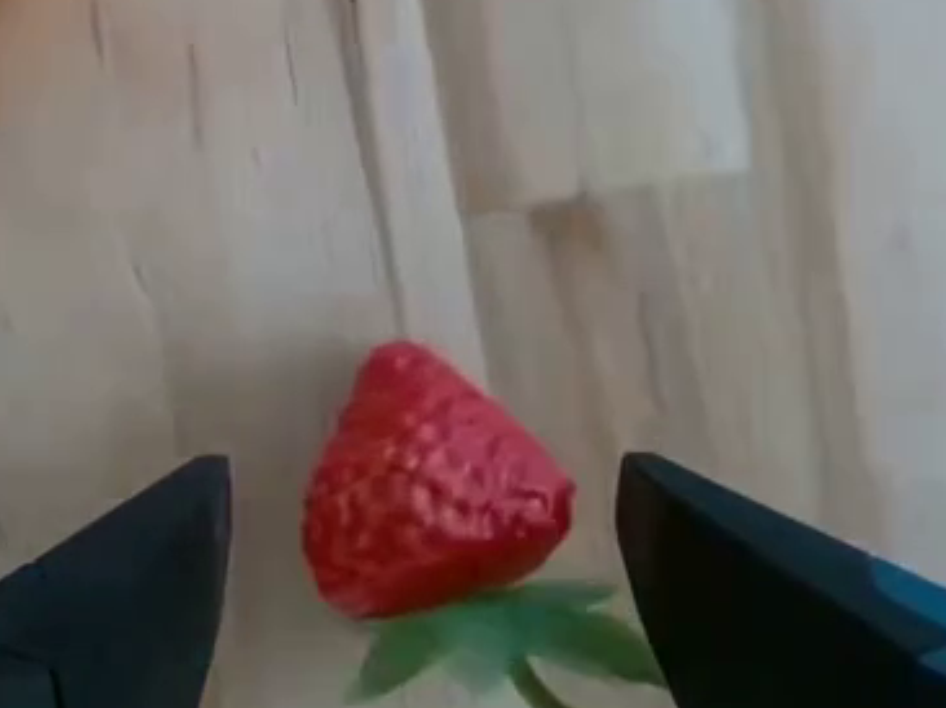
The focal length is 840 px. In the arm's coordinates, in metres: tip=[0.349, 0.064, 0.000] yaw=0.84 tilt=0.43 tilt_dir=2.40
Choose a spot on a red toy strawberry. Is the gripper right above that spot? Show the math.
Red toy strawberry: pixel (438, 497)
Where the gripper would land: (435, 489)
Error right in the image: about -0.001 m
Error up in the image: about 0.001 m
Image right, in the arm's axes = (cos(yaw), sin(yaw)) = (cos(0.84), sin(0.84)) = (0.667, 0.745)
Image up, in the arm's axes = (-sin(yaw), cos(yaw)) = (-0.745, 0.667)
Move = error right * image right + error up * image up = -0.001 * (0.667, 0.745) + 0.001 * (-0.745, 0.667) = (-0.001, 0.000) m
Target = tip + move = (0.349, 0.064) + (-0.001, 0.000) = (0.348, 0.064) m
Length of the move = sqrt((-0.001)^2 + 0.000^2) = 0.001 m
Lined up (within 0.02 m)? 0.001 < 0.02, so yes
